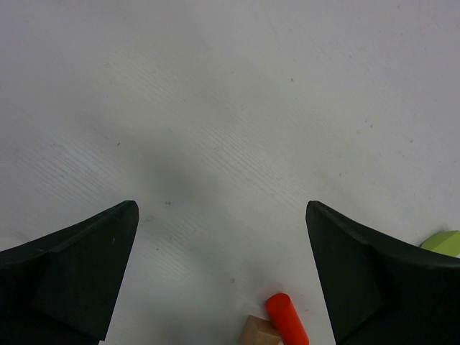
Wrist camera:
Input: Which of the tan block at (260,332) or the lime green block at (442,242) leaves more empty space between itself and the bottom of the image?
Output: the lime green block
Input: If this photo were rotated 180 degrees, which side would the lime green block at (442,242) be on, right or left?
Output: left
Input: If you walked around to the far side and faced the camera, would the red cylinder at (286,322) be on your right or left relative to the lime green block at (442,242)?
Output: right
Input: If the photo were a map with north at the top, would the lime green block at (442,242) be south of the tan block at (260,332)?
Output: no
